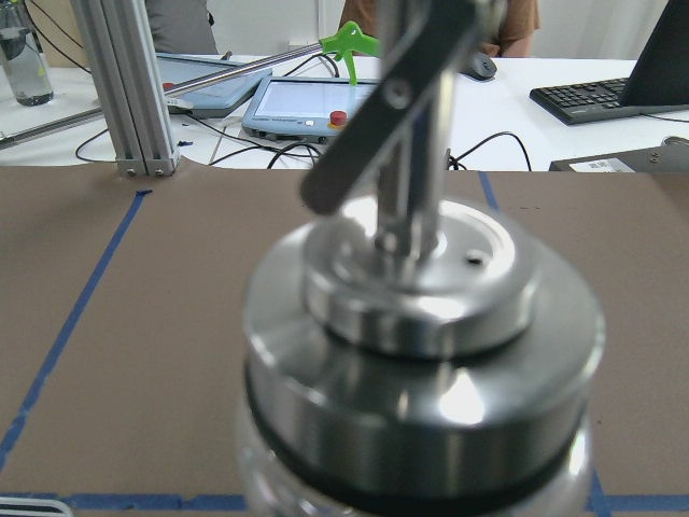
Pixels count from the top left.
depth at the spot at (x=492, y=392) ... 12.3 cm
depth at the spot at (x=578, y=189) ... 58.6 cm
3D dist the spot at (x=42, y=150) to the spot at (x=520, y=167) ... 77.8 cm
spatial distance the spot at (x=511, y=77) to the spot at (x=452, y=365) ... 111.3 cm
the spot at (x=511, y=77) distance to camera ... 110.1 cm
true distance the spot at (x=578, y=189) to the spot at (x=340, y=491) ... 54.9 cm
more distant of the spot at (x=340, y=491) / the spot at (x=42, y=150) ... The spot at (x=42, y=150)
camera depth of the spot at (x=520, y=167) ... 80.7 cm
